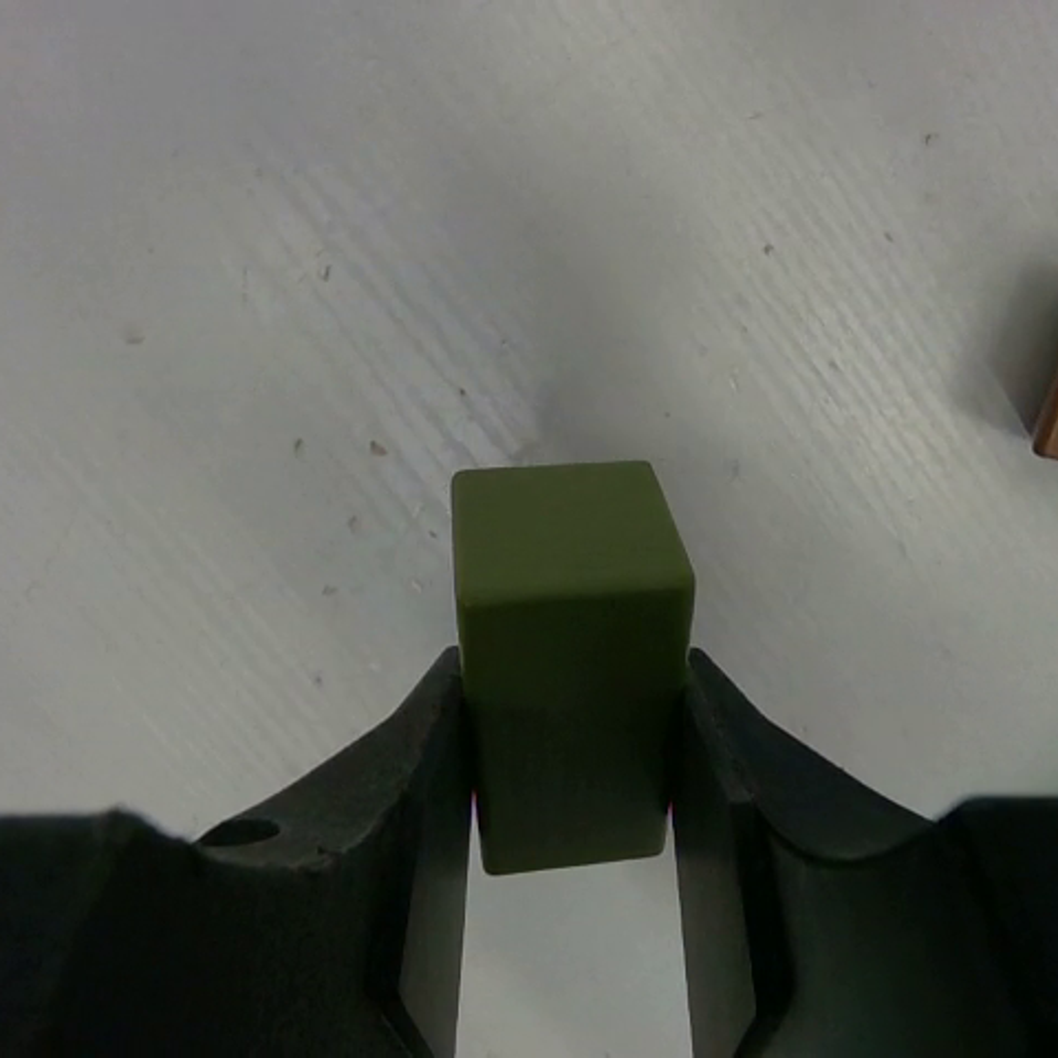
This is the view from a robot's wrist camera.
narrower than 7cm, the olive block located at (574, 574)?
yes
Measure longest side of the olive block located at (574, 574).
6.1cm
